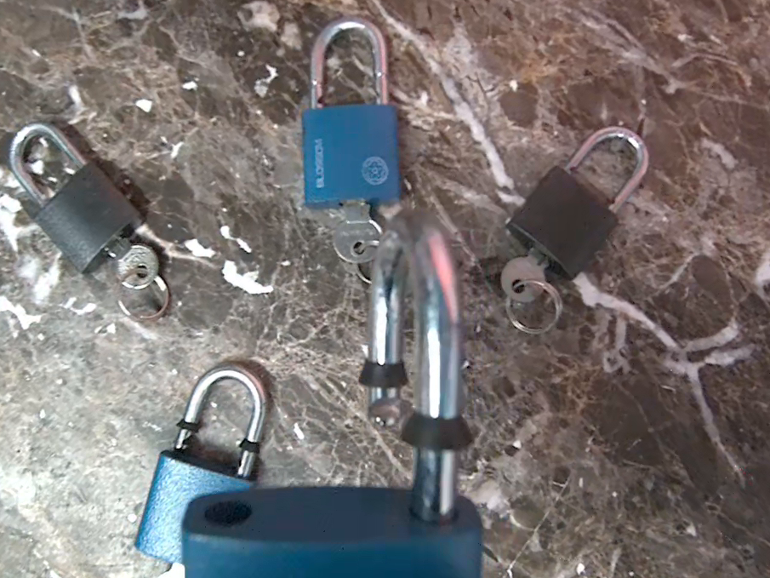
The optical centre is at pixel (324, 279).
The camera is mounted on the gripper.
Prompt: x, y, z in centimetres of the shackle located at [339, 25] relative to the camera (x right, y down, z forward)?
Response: (0.6, -10.7, 23.0)

